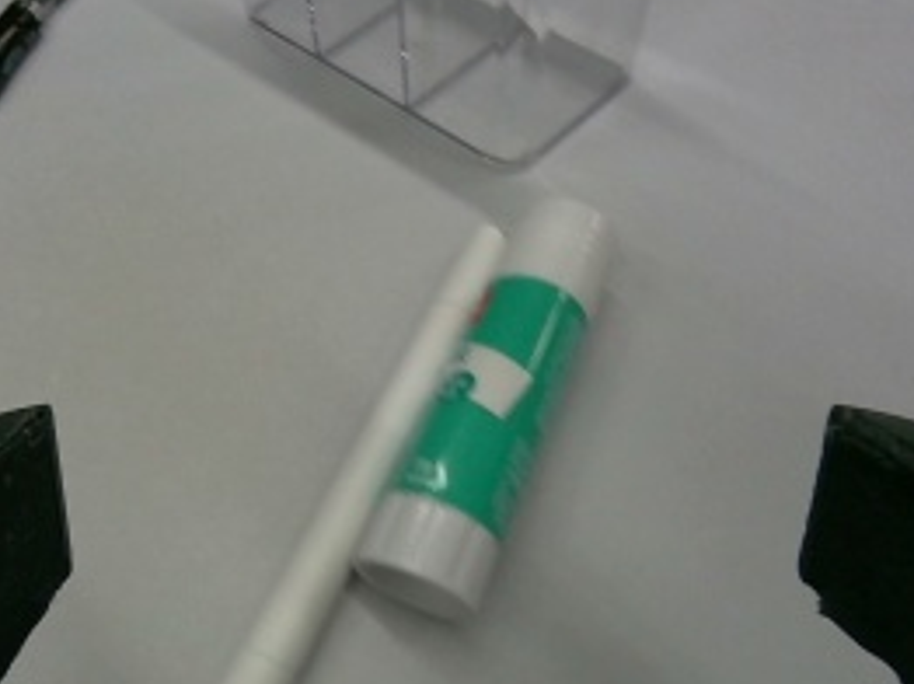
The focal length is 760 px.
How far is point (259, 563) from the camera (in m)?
0.165
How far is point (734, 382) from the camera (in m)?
0.177
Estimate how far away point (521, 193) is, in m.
0.214
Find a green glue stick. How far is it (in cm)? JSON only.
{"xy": [441, 518], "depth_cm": 14.2}
